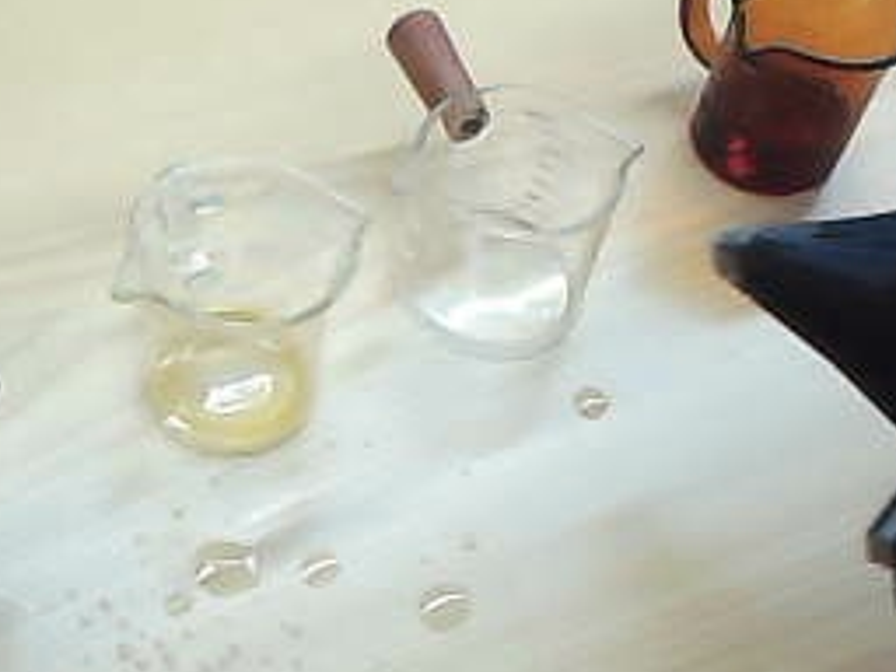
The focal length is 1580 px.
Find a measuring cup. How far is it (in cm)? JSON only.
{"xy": [236, 267], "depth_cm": 48.6}
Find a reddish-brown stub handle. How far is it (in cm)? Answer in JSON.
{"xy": [425, 50], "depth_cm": 49.7}
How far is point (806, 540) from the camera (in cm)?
44.2
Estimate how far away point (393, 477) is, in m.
0.442
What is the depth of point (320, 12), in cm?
56.7
